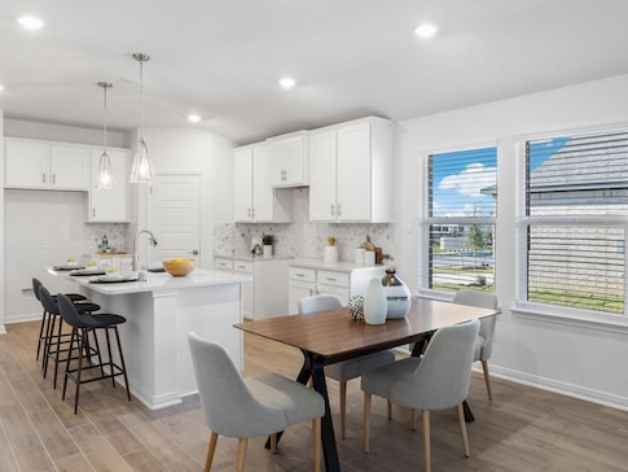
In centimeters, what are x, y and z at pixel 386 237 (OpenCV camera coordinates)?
(80, 2, 532)

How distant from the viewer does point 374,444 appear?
3025 mm

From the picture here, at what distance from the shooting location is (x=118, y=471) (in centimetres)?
280

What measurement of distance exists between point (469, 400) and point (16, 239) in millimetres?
6084

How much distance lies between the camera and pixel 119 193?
6.96 meters

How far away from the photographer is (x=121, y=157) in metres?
6.96

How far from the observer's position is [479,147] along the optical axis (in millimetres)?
4389

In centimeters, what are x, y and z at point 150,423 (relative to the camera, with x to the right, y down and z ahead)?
(-110, 127, 342)

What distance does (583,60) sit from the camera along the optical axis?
3.34 metres

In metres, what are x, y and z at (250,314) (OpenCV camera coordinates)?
(-0.80, 1.00, 6.37)

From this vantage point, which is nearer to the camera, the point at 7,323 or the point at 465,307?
the point at 465,307

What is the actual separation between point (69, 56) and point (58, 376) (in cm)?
270

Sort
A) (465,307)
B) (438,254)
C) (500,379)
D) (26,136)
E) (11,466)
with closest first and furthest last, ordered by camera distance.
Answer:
1. (11,466)
2. (465,307)
3. (500,379)
4. (438,254)
5. (26,136)

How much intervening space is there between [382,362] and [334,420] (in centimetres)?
52

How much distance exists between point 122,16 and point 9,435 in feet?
9.10

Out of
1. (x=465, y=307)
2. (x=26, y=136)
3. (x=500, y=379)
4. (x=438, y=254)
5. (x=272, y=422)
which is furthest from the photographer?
(x=26, y=136)

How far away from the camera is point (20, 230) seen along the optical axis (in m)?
6.77

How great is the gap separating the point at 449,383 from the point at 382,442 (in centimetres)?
75

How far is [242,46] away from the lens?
369 cm

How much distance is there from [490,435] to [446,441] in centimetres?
32

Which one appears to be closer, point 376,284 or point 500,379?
point 376,284

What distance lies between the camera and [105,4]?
9.98ft

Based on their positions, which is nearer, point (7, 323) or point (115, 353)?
point (115, 353)
